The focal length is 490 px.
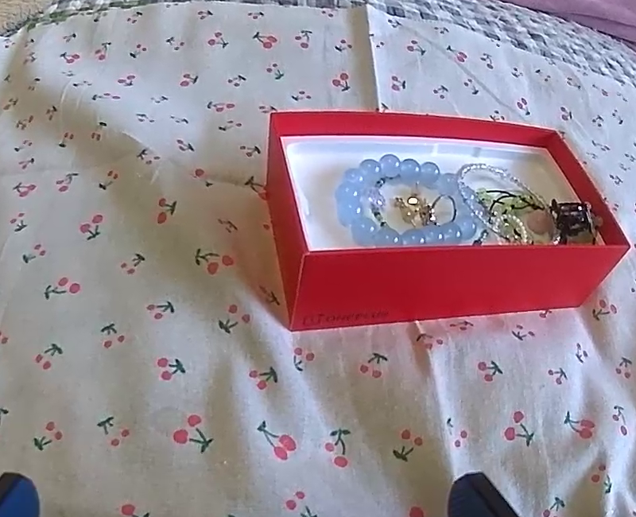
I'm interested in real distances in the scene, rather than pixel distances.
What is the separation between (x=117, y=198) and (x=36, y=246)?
0.172ft

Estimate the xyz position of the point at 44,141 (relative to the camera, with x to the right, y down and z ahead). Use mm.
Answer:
(-182, -88, 293)

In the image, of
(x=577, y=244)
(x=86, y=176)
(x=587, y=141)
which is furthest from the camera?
(x=587, y=141)

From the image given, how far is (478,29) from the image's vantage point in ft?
1.348

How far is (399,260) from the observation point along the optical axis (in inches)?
7.81

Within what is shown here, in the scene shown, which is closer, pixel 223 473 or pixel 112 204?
pixel 223 473

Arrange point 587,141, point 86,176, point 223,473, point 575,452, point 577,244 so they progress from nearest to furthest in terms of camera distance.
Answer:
1. point 223,473
2. point 575,452
3. point 577,244
4. point 86,176
5. point 587,141

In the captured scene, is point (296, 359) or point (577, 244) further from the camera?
point (577, 244)

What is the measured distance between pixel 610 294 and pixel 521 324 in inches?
3.07

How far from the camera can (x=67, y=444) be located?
0.168 meters

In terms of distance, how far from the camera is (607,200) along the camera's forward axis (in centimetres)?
30.7

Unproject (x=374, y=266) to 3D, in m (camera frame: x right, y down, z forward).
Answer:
(0.023, 0.003, 0.198)

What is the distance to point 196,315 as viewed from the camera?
0.213 m

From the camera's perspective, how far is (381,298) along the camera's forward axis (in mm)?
216

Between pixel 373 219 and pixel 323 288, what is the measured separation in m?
0.045

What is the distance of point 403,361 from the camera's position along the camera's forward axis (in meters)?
0.216

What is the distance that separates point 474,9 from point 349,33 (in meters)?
0.191

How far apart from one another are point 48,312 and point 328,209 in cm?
14.1

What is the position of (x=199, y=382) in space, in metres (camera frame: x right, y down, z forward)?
(-0.049, 0.051, 0.194)

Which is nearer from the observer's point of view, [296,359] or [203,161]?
[296,359]

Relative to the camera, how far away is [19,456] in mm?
161

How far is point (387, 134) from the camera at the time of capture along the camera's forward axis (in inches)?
10.19

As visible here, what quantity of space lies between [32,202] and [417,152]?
22.0cm
